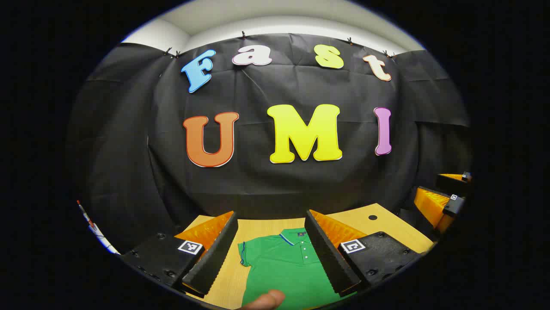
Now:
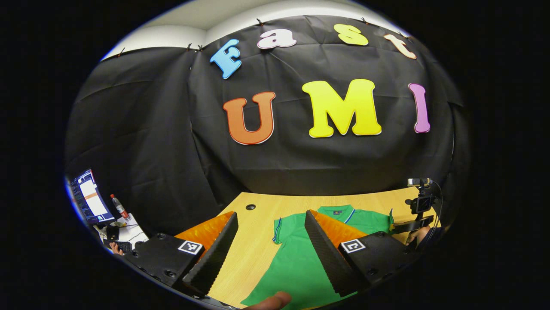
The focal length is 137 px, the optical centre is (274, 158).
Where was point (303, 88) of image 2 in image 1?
[268, 112]
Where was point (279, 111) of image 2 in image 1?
[240, 134]
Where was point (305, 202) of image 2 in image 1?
[266, 226]
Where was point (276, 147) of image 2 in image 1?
[235, 171]
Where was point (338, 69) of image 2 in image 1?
[306, 94]
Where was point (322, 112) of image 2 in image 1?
[285, 137]
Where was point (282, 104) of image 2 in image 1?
[244, 127]
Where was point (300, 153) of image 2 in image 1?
[259, 177]
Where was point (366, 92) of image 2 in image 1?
[330, 118]
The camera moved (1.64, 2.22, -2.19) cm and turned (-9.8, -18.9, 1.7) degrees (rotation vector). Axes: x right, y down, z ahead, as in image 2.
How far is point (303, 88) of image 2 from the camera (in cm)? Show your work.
In image 1: (268, 112)
Lens distortion: too large to triangulate
Depth ≈ 55.1 cm
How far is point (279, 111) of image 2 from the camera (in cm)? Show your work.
In image 1: (240, 134)
Lens distortion: too large to triangulate
Depth ≈ 62.9 cm
